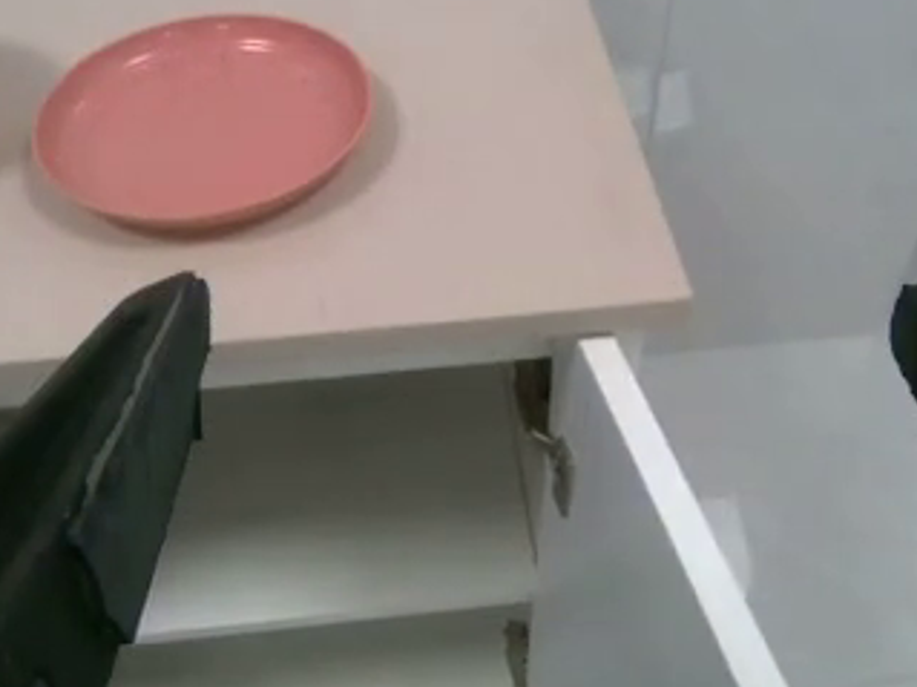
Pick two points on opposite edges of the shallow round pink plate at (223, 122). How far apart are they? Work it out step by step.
Actual span ≈ 16.6 cm
Edges: (38, 122), (366, 122)
Apparent span = 366 - 38 = 328 px
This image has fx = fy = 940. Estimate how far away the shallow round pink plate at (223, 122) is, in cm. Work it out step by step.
Depth = focal length * actual span / apparent span = 940 * 16.6 / 328 = 47.6 cm
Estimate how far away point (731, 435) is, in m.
1.260
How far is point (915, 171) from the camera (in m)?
1.216
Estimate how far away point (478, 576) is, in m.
0.724
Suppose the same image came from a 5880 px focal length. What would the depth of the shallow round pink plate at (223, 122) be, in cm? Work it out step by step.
Depth = focal length * actual span / apparent span = 5880 * 16.6 / 328 = 297.6 cm
